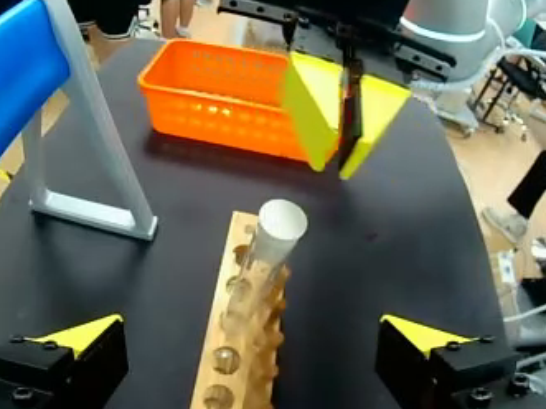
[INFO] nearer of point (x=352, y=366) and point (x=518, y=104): point (x=352, y=366)
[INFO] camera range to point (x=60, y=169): 41cm
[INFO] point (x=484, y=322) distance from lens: 39cm
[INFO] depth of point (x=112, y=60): 59cm
